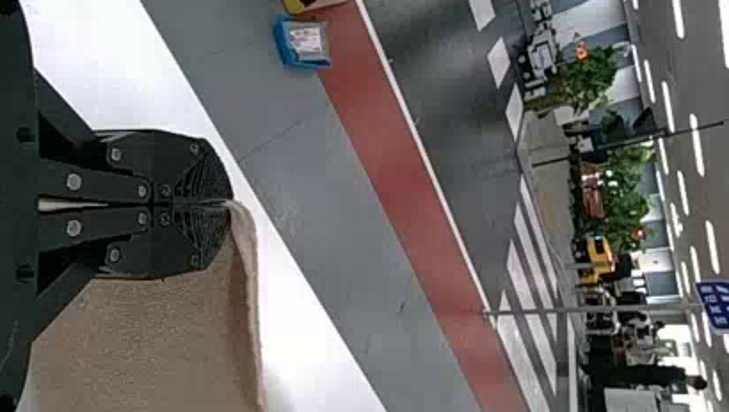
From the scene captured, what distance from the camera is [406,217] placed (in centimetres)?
262.2

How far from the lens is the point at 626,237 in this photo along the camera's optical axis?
920.2 cm

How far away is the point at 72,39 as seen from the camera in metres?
0.352

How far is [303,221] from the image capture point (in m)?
1.759

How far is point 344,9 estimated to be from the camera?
8.182ft

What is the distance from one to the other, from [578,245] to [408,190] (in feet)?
25.561

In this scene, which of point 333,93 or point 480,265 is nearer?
point 333,93

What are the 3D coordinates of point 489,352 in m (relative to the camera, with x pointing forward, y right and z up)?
(3.433, 1.115, -1.309)

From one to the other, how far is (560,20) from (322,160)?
13.179 meters

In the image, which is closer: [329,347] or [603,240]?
[329,347]

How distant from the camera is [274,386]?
471 millimetres

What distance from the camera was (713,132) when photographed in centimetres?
593.2

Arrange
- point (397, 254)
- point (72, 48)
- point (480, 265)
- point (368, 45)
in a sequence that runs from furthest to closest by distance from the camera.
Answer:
point (480, 265) > point (368, 45) > point (397, 254) > point (72, 48)

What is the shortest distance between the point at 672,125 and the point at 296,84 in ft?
31.353

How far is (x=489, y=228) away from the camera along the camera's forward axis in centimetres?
421.4

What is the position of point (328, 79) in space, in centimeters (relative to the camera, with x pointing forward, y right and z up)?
(216.8, -20.7, 71.8)

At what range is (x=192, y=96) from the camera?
447mm

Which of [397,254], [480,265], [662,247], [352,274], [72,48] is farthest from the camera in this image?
[662,247]

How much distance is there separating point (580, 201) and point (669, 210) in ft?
6.552

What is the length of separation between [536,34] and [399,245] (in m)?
10.200

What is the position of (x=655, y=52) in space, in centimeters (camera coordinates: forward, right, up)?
(882.7, 669.3, 354.6)

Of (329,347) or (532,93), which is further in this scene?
(532,93)

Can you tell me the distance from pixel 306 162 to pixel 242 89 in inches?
17.48
